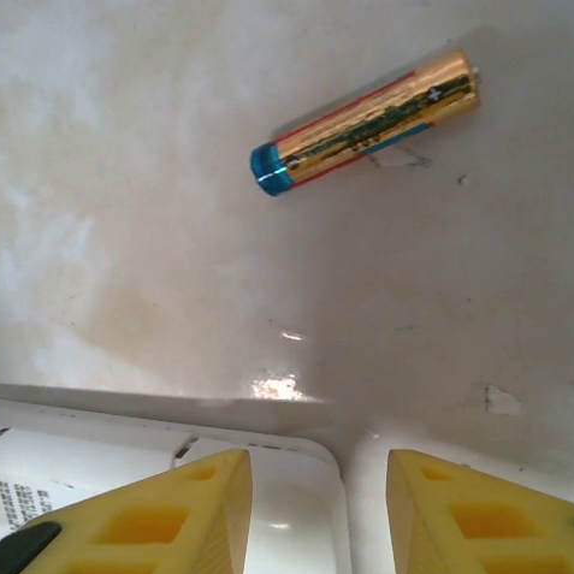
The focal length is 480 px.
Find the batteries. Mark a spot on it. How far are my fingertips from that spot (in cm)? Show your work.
Where the fingertips would meet: pixel (319, 472), depth ≈ 9.3 cm
Batteries: pixel (367, 120), depth ≈ 8.2 cm
Ahead = object depth - fingertip depth = 8.2 - 9.3 = -1.1 cm
Right of the fingertips ≈ 0.8 cm
Down from the fingertips ≈ -6.5 cm
Straight-line distance = √(ahead² + right² + down²) = √((-1.1)² + 0.8² + (-6.5)²) = 6.6 cm
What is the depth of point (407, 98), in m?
0.079
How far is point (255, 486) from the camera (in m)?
0.103
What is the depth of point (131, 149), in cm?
10.7
